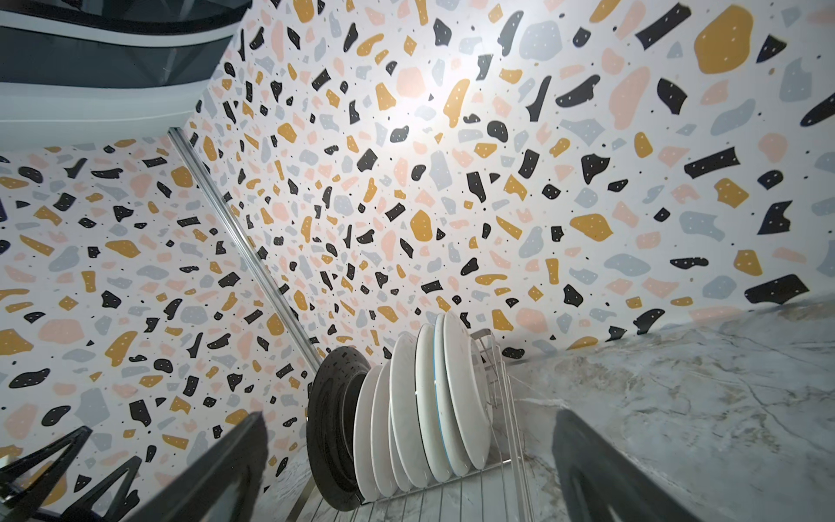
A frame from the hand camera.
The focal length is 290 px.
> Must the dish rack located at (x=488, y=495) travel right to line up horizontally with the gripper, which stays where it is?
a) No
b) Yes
a
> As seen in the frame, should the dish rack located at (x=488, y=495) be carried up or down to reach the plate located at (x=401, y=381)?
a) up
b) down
a
